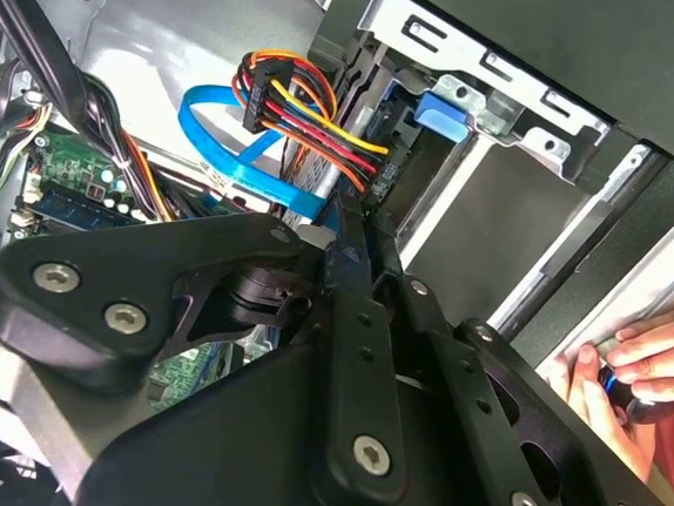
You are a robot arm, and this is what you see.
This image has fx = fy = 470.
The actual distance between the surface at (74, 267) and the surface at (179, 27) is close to two hundred forty-five millimetres.
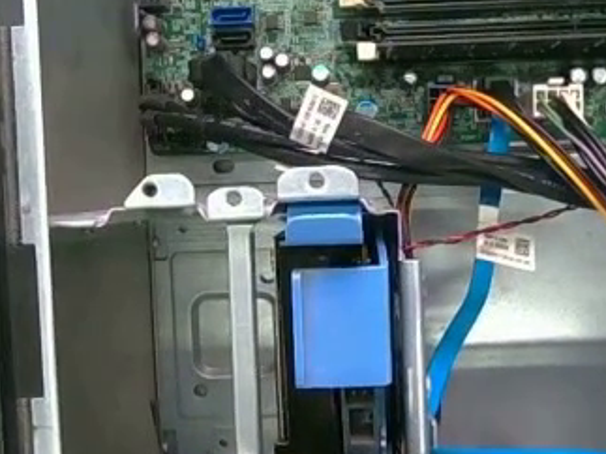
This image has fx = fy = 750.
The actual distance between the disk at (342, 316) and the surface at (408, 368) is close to twenty-three millimetres.
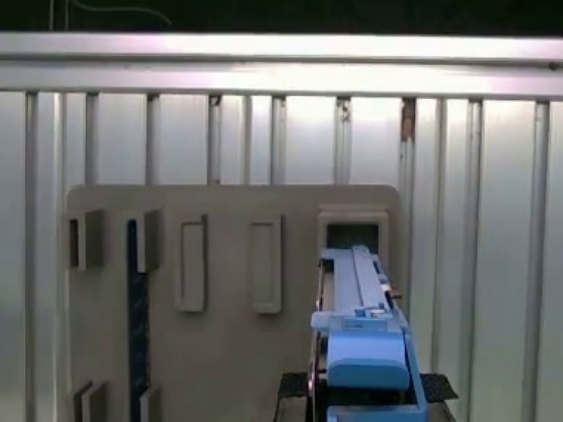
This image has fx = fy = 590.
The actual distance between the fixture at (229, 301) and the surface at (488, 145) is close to one hundred eighty-four millimetres.
